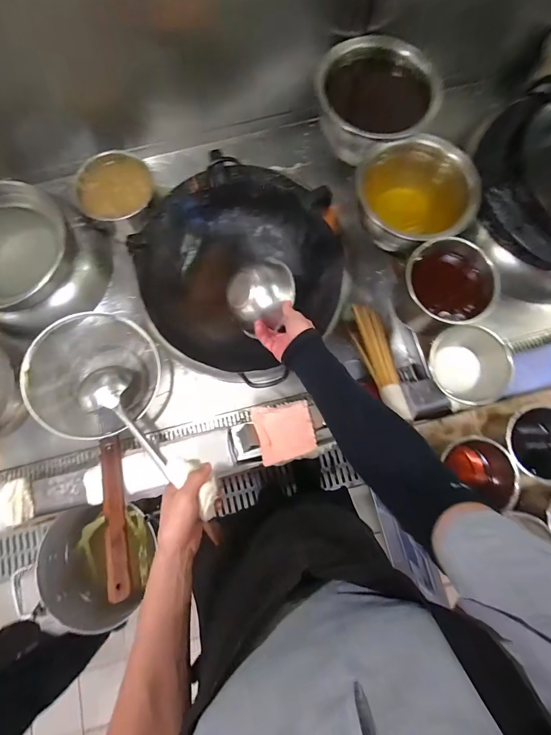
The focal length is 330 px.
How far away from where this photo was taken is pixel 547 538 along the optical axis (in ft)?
2.057

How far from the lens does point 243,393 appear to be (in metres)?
0.858

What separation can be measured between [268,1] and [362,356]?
3.703ft

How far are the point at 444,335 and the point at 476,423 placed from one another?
225 mm

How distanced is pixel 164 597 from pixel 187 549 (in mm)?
65

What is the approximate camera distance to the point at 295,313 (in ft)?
1.996

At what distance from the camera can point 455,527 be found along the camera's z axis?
308 millimetres

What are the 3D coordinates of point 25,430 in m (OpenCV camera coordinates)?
(-0.620, 0.156, 0.815)

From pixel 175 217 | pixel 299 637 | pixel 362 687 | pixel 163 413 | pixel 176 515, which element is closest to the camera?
pixel 362 687

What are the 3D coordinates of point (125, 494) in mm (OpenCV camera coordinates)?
(-311, 262, 681)

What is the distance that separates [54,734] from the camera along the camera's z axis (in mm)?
1259

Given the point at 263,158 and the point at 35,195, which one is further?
the point at 263,158

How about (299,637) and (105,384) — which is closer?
(299,637)

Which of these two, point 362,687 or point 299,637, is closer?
point 362,687

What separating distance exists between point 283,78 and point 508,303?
1.044 m

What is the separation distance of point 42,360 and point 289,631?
76.6cm

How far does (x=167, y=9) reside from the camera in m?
1.034

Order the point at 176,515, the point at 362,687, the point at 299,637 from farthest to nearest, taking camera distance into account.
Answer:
the point at 176,515
the point at 299,637
the point at 362,687

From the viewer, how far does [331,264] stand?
0.753 m

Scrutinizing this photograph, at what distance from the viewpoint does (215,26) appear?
41.95 inches

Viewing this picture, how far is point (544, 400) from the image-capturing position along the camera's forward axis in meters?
0.759

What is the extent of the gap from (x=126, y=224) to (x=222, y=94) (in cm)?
73.1

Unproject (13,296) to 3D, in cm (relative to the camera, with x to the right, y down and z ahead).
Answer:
(-64.5, -17.4, 80.9)
